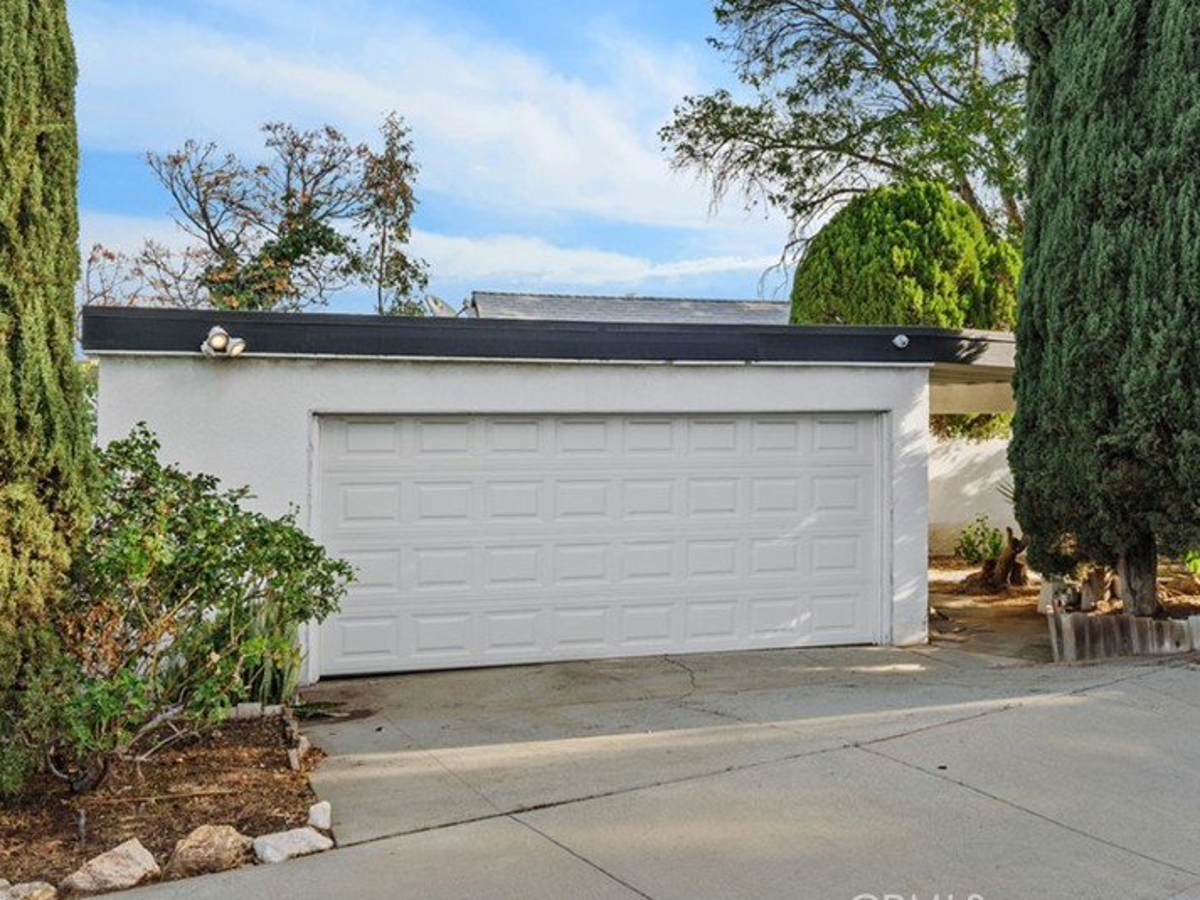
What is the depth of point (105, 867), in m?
3.29
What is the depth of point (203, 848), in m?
3.46
